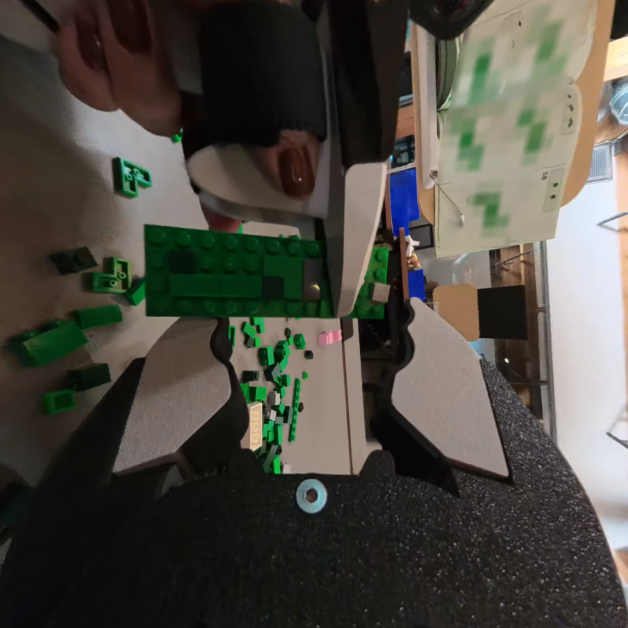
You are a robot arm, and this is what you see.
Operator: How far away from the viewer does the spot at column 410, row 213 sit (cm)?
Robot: 190.7 cm
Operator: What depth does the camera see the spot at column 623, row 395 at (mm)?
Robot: 2938 mm
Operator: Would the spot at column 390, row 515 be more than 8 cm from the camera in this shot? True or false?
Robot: False
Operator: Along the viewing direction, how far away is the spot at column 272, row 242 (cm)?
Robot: 10.0 cm
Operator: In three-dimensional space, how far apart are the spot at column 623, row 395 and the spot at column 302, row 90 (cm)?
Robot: 459.4 cm
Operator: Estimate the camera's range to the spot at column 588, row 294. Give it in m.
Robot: 3.019 m
